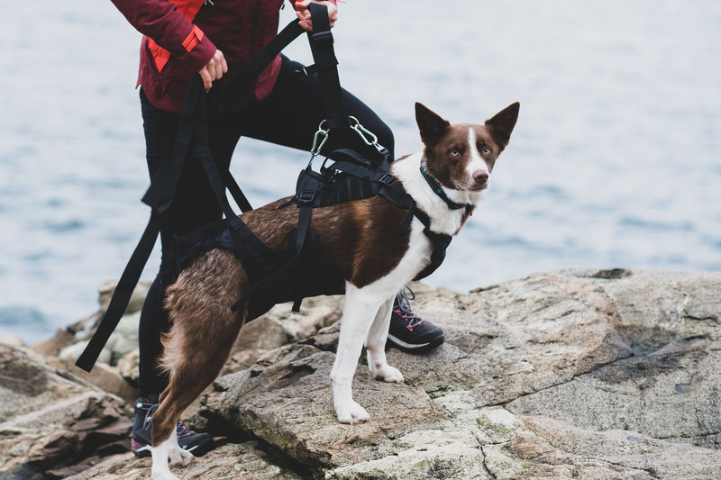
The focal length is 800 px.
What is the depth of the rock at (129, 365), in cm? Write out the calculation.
Edge pixels: (134, 349), (133, 386)
Real span ≈ 29.8 cm
Span in the image = sqrt((134 - 133)^2 + (386 - 349)^2) = 37 px
Depth = focal length * real span / span in the image = 800 * 29.8 / 37 = 644.3 cm
